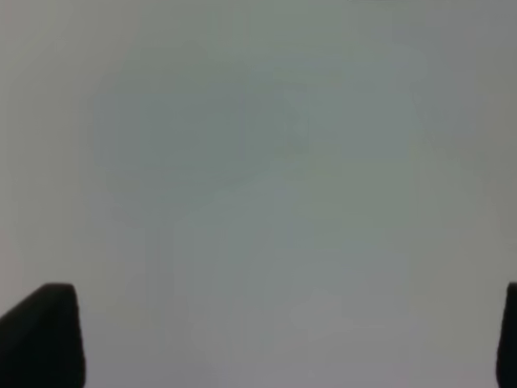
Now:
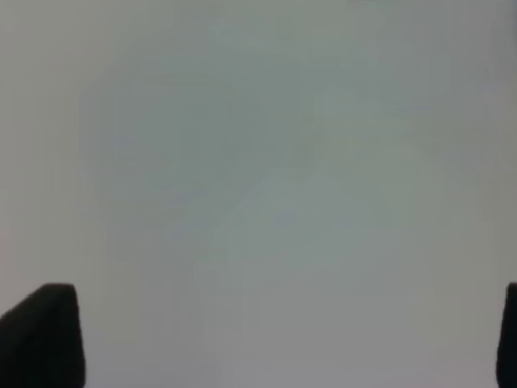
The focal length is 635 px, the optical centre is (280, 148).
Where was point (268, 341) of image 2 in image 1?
[268, 341]
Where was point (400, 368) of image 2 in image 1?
[400, 368]
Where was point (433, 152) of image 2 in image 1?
[433, 153]
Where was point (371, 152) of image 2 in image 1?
[371, 153]
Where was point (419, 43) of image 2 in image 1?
[419, 44]
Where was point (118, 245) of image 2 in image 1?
[118, 245]
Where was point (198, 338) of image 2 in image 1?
[198, 338]
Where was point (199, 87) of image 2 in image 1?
[199, 88]
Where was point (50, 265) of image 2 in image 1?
[51, 265]
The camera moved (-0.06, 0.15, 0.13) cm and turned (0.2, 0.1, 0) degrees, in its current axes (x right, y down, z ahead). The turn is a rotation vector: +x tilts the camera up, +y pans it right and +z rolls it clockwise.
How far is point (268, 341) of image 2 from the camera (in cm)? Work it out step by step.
Same point in image 1: (268, 341)
Lens distortion: small
Without the rotation = (268, 341) rotated by (-0.2, -0.1, 0) degrees = (267, 343)
Shift in y = 343 - 341 = 2 px, too small to triangulate
Depth by eye ~ 33.3 cm
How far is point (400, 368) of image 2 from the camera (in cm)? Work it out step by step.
Same point in image 1: (400, 368)
Lens distortion: small
Without the rotation = (400, 368) rotated by (-0.2, -0.1, 0) degrees = (399, 370)
Shift in y = 370 - 368 = 2 px, too small to triangulate
Depth by eye ~ 33.4 cm
